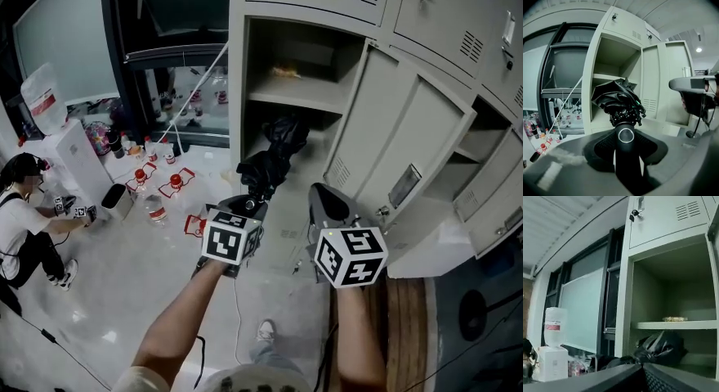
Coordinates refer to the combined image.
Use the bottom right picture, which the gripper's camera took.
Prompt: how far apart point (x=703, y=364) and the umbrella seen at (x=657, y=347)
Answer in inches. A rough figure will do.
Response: 18 in

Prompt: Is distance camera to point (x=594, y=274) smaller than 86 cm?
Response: no

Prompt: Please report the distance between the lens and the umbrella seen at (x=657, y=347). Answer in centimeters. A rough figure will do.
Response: 21 cm

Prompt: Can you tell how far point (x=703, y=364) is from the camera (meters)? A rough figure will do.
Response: 0.44 m

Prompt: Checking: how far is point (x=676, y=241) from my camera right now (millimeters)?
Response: 290 mm

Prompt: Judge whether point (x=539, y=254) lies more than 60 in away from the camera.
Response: yes

